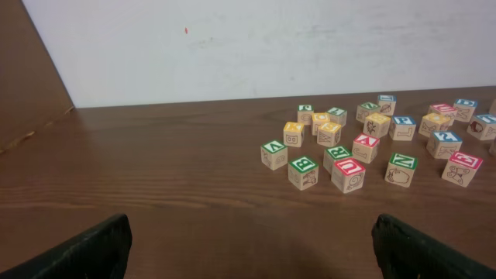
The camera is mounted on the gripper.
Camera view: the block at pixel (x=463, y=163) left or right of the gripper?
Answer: right
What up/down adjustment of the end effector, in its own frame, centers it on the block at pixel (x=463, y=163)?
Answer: 0.090 m down
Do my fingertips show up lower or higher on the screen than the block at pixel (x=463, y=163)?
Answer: lower
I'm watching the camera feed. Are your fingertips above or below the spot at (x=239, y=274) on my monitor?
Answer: above
